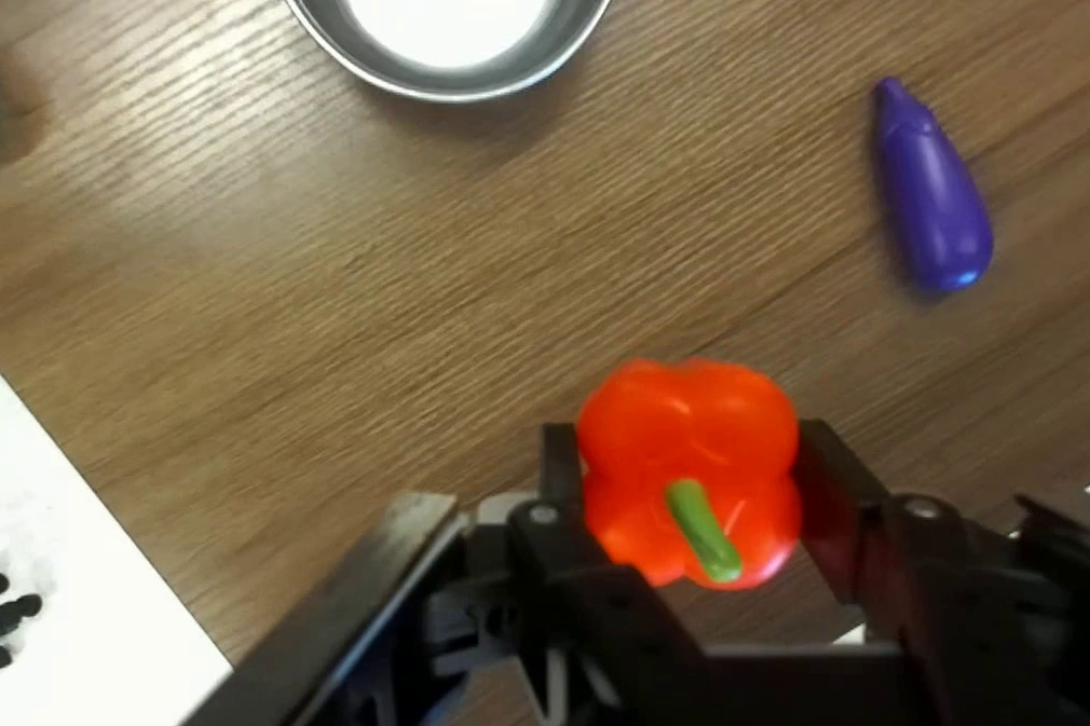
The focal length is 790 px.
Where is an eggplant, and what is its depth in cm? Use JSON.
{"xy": [931, 195], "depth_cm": 31.1}
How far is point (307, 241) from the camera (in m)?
0.311
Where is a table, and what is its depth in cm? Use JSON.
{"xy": [346, 314], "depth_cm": 31.9}
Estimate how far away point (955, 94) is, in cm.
32.5
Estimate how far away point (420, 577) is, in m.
0.106
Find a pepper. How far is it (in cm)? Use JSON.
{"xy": [692, 432], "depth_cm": 15.5}
